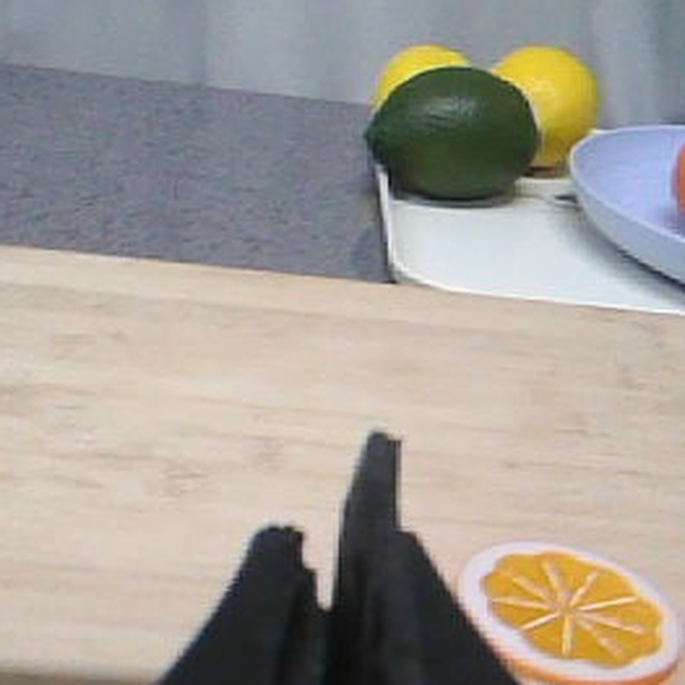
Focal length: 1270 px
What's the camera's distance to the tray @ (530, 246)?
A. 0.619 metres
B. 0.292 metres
A.
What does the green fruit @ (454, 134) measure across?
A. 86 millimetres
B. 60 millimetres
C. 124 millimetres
A.
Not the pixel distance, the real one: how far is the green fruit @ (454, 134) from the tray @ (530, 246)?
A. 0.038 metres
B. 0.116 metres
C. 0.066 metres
C.
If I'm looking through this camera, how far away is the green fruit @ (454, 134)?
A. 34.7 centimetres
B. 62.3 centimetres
B.
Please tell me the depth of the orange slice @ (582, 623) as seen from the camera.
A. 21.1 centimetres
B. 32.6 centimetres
B.
